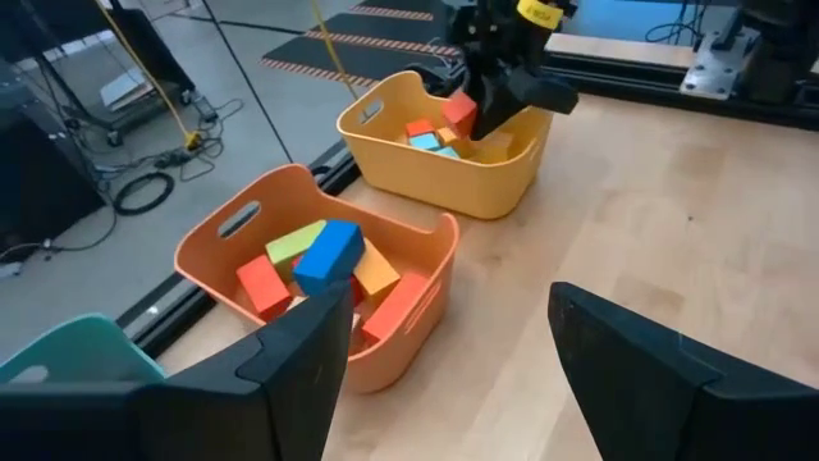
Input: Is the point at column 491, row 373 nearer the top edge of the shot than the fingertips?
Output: No
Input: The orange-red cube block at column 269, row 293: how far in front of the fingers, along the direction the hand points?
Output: 20.9 cm
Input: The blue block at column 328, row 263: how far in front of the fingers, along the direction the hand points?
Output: 19.3 cm
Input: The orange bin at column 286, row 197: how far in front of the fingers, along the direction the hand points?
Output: 29.2 cm
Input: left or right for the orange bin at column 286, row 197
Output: Left
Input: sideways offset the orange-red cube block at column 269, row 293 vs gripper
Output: 13.0 cm left
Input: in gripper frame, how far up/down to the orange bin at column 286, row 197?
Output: 4.8 cm down
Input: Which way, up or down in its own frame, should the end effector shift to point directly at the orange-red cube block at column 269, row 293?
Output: Down
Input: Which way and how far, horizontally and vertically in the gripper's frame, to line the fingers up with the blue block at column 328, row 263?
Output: 7.5 cm left, 7.3 cm down
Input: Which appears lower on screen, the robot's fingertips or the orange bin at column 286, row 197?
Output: The robot's fingertips
